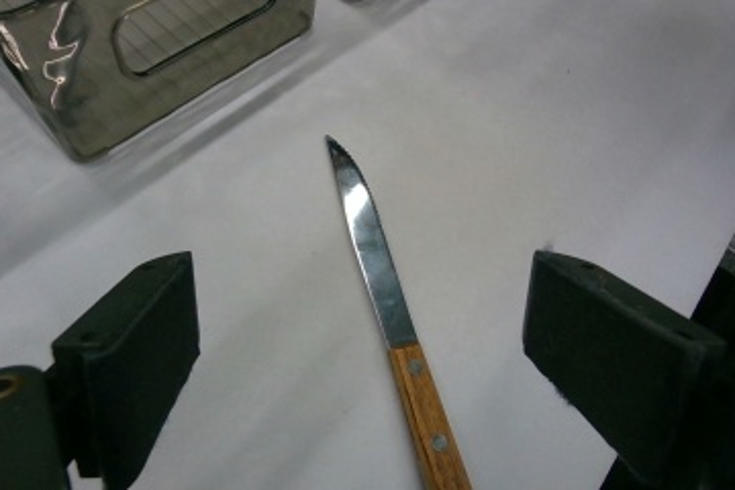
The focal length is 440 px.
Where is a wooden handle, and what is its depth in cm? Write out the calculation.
Position in the image: (439, 458)
Edge pixels: (408, 426), (445, 414)
Apparent span = √((445 − 408)² + (426 − 414)²) = 39 px
True span ≈ 1.4 cm
Depth = focal length × true span / apparent span = 440 × 1.4 / 39 = 15.8 cm
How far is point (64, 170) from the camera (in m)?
0.20
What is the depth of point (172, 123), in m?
0.21
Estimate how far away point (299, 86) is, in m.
0.23
